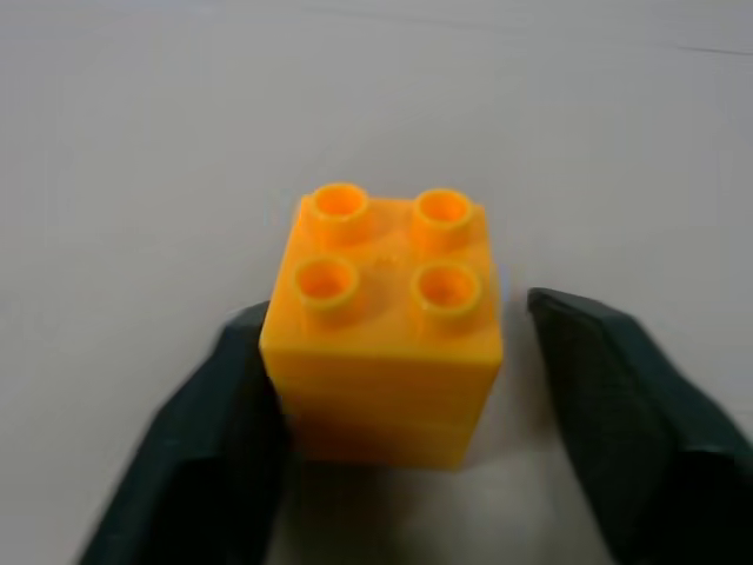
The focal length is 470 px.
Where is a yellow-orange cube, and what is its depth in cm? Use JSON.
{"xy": [380, 344], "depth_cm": 6.1}
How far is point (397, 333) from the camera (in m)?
0.06
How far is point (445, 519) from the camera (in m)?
0.08
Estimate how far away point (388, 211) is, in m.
0.08
